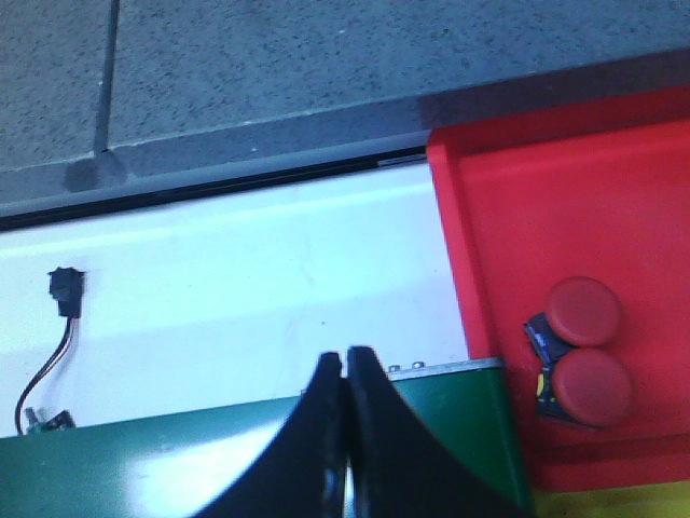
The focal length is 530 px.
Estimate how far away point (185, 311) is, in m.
0.40
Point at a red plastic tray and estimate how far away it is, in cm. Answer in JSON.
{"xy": [552, 194], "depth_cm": 38.6}
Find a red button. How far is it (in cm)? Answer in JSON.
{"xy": [583, 310], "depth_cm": 27.9}
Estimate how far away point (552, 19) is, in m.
0.33
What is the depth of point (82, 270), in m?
0.43
